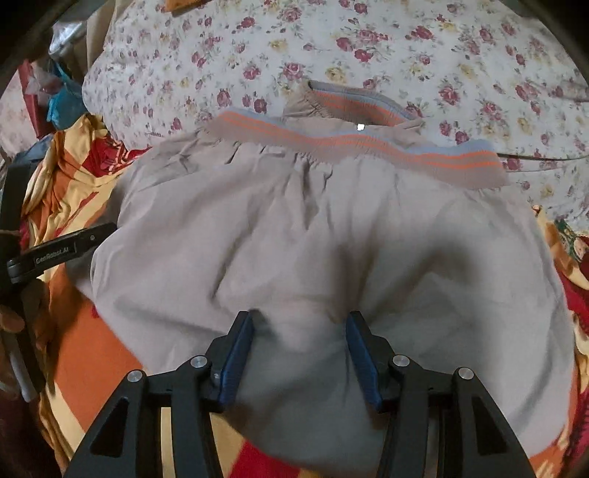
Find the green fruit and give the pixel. No green fruit in view, so I can't say.
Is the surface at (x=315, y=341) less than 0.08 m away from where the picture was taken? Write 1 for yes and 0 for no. 0
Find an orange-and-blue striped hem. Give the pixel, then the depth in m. (x=368, y=143), 0.191 m
